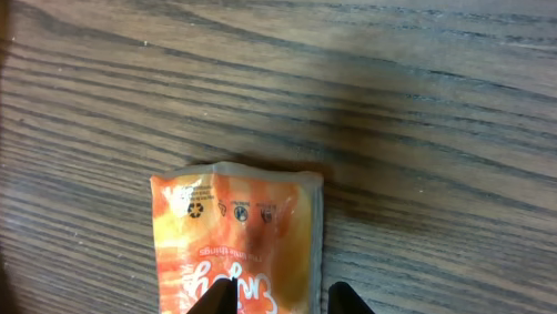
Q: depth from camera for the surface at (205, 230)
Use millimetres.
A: Looks like 110 mm.
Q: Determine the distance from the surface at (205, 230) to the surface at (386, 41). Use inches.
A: It comes to 3.2 in.
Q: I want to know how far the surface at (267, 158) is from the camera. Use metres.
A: 0.125 m or so.
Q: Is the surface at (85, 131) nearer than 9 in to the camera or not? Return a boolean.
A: true
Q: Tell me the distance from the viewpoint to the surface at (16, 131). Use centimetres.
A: 15.0 cm from the camera.
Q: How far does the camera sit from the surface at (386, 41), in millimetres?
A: Maybe 112 mm.
